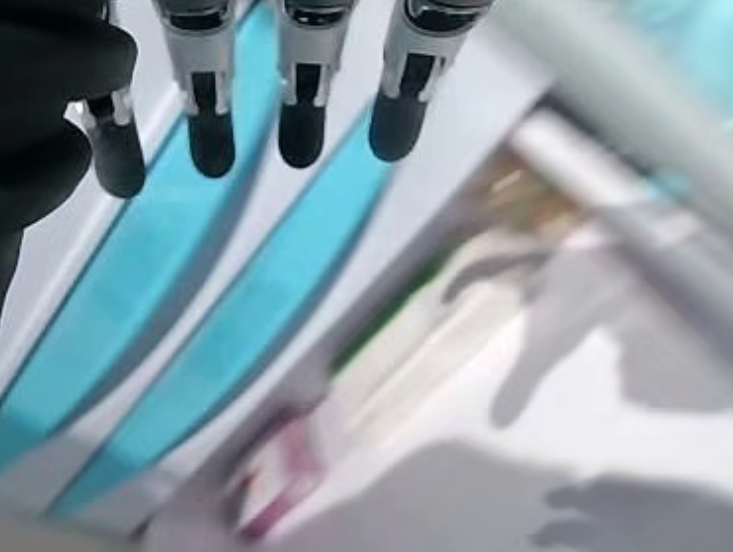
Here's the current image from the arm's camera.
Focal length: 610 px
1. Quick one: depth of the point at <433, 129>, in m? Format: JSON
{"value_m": 0.358}
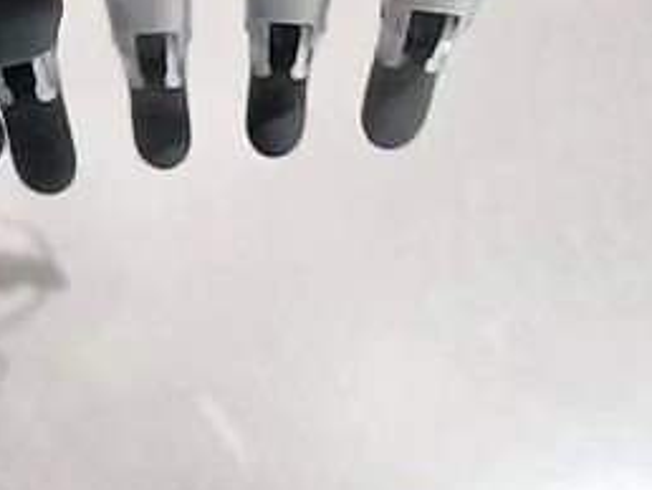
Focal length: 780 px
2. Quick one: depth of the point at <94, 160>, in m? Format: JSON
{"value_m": 0.617}
